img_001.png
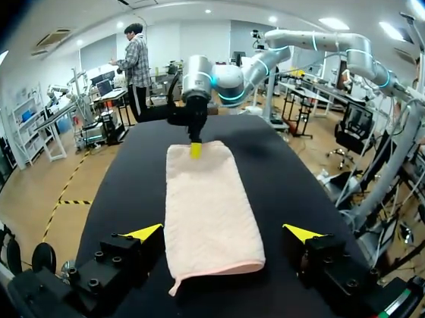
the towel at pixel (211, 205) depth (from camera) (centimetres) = 35.1
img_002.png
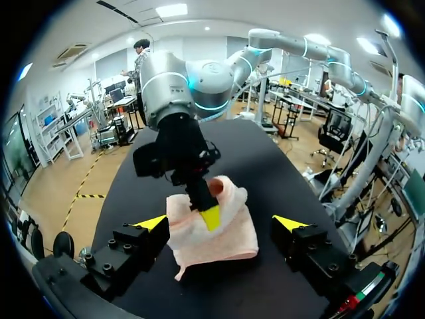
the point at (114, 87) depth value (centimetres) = 283.2
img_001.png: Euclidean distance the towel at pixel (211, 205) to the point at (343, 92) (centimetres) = 433.6
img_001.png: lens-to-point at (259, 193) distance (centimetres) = 39.3
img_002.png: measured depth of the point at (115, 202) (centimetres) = 32.6
